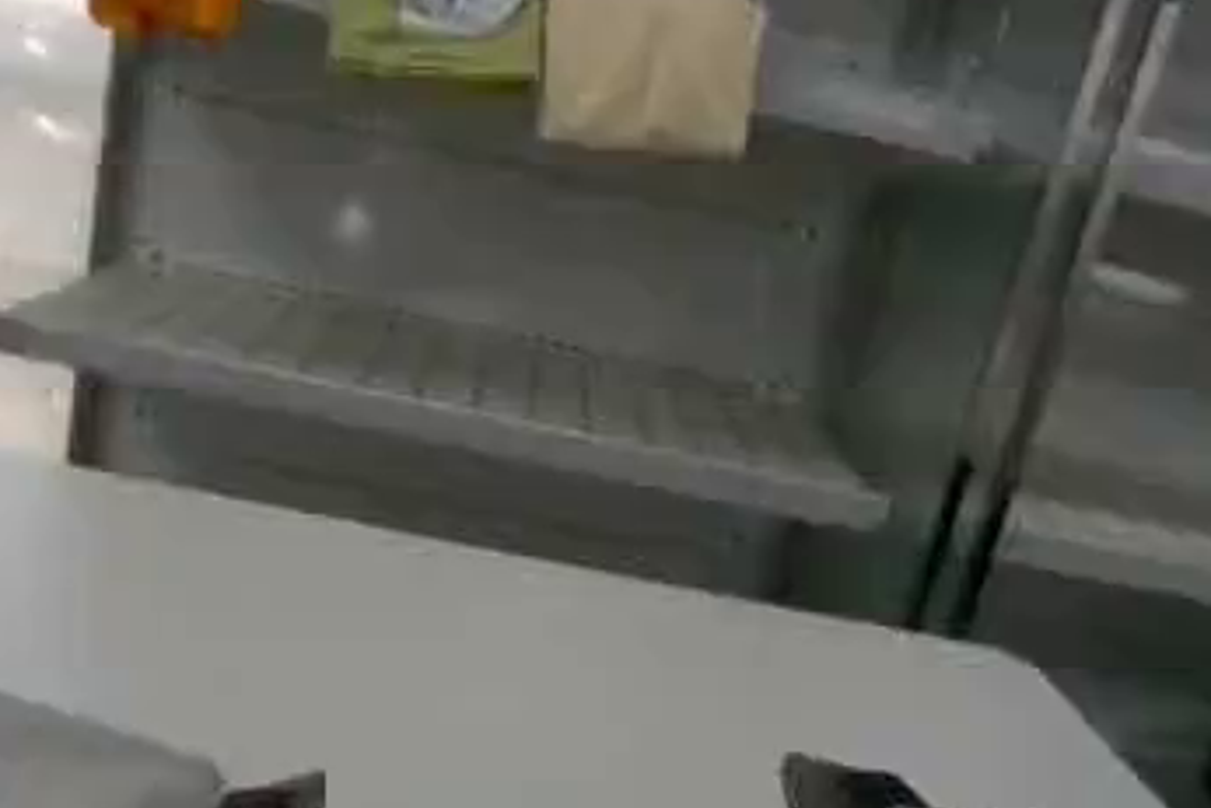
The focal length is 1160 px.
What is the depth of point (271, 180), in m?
1.424
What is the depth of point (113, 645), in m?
0.434
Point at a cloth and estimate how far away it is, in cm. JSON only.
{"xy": [649, 29], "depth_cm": 102.1}
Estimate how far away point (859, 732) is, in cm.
50.0
